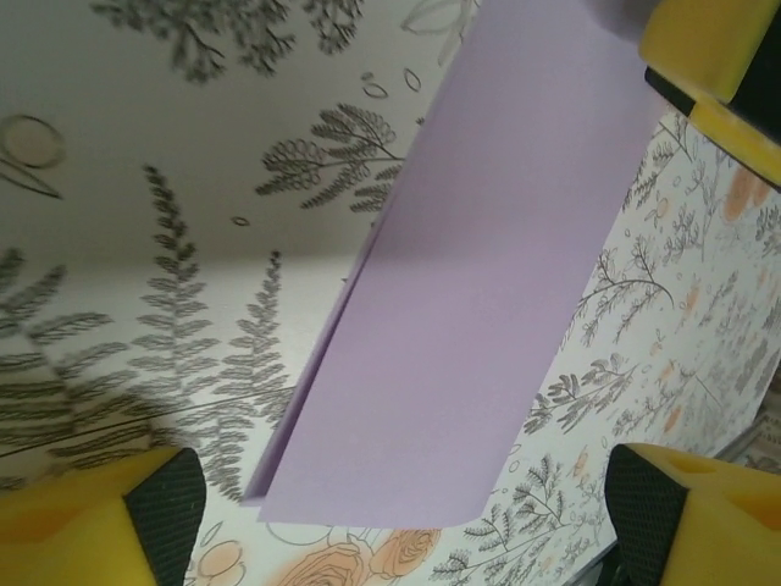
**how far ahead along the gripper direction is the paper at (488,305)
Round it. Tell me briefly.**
6 cm.

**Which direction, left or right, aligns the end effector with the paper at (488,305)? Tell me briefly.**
That's right.

